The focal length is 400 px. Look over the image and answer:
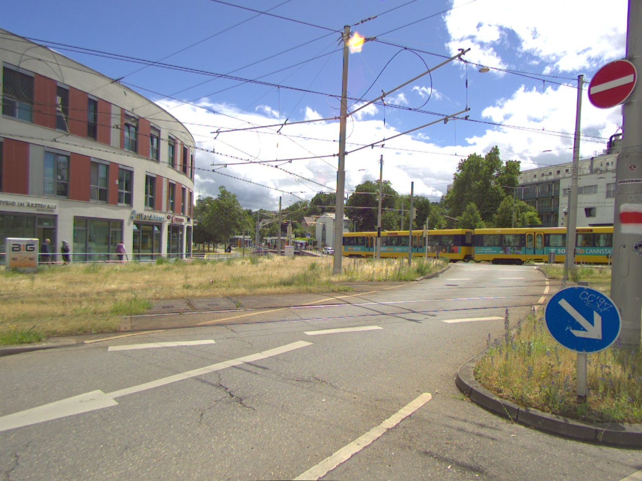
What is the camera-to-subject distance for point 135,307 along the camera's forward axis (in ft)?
26.7

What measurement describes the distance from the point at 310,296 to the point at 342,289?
200 cm

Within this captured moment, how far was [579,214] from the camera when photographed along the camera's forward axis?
70058mm

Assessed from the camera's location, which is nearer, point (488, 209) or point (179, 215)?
point (179, 215)

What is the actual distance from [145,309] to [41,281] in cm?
611

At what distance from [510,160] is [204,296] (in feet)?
269

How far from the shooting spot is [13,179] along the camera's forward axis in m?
21.3

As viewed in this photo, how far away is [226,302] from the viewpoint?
358 inches

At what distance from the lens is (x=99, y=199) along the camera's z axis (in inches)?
1053

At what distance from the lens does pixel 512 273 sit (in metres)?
19.3

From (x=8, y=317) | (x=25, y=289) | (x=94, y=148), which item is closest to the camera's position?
(x=8, y=317)

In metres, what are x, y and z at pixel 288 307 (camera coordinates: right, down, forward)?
(-0.73, 1.44, 8.76)

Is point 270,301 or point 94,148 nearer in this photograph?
point 270,301

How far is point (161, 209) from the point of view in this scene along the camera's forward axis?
34.1 m

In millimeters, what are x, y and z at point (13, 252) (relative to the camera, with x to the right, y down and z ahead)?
(-12819, 483, 15744)

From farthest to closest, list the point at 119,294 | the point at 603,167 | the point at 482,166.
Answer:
the point at 482,166, the point at 603,167, the point at 119,294

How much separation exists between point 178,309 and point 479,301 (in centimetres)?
746

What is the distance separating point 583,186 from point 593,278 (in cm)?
6221

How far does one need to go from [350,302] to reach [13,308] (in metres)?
7.14

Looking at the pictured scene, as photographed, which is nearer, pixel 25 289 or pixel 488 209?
pixel 25 289

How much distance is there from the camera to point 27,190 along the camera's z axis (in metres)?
22.0

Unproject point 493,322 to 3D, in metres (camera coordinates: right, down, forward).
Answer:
(3.21, 1.47, 7.56)

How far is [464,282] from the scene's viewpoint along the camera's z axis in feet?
48.7
